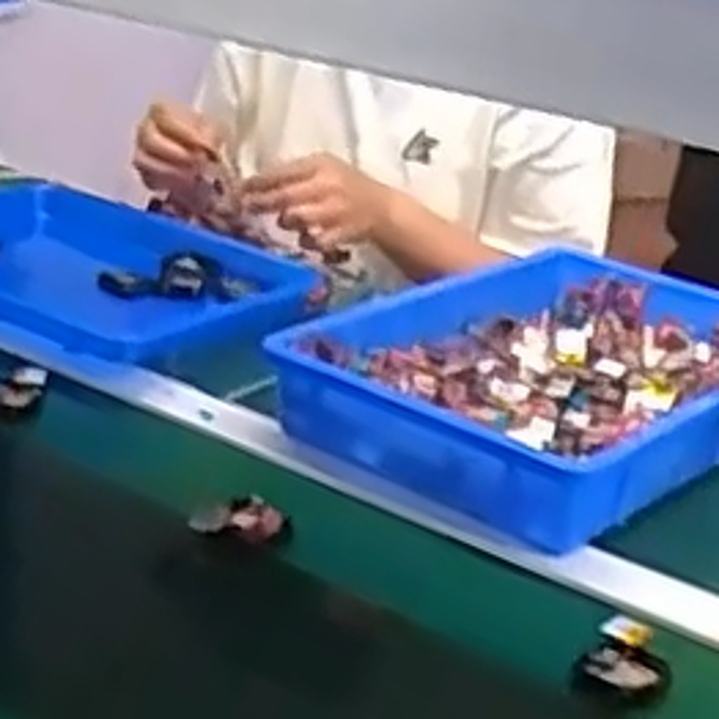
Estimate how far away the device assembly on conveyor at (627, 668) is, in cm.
80.3
